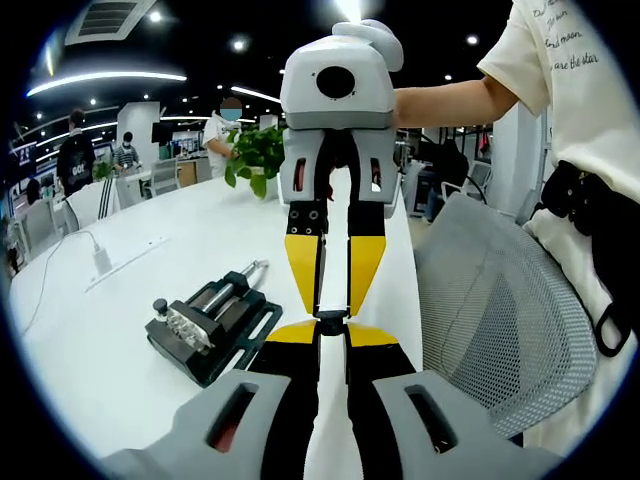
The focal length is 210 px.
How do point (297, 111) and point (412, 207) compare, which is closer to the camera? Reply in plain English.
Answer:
Point (297, 111), by the look of it.
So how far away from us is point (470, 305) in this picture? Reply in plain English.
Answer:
I'd estimate 22.4 cm.
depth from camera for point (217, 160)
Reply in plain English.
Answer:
It's about 147.8 cm away.
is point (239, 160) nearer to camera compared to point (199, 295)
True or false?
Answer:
False
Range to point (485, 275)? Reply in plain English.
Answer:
It's roughly 22.8 cm from the lens.
